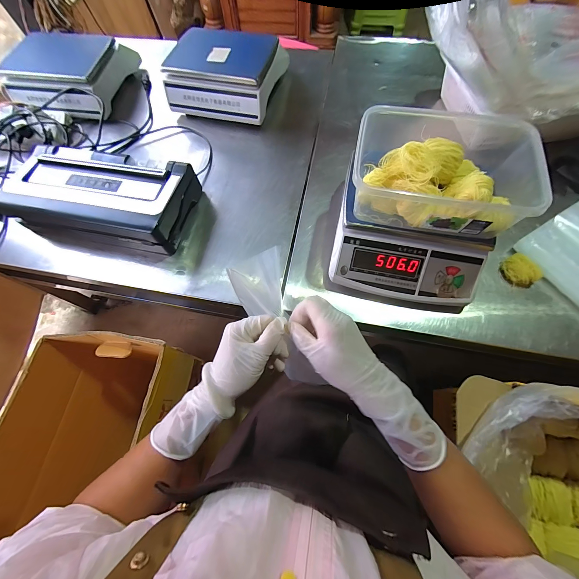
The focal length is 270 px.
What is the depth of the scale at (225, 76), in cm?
74.7
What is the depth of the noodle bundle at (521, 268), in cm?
53.3
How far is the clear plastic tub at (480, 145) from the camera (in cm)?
44.7
